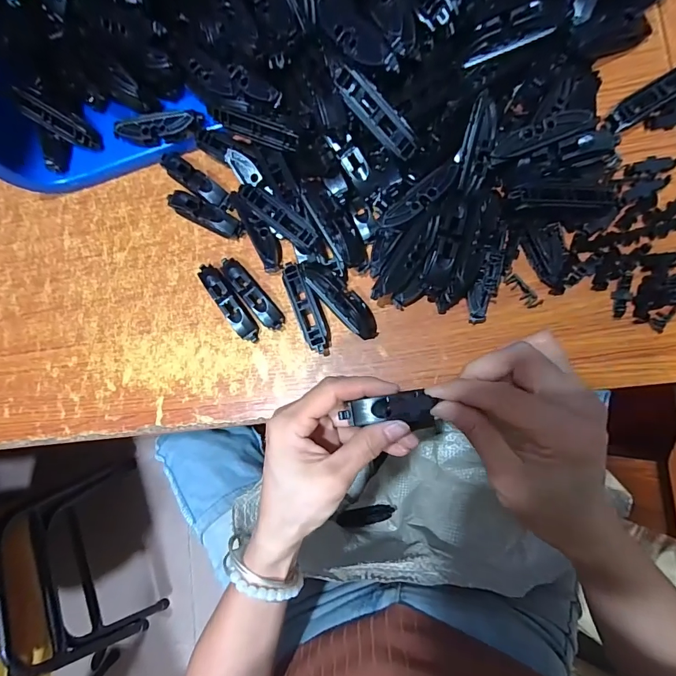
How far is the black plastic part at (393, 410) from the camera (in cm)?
23.3
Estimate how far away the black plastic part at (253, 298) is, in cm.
34.0
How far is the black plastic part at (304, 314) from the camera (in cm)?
32.9
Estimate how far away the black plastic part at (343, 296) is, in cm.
31.9
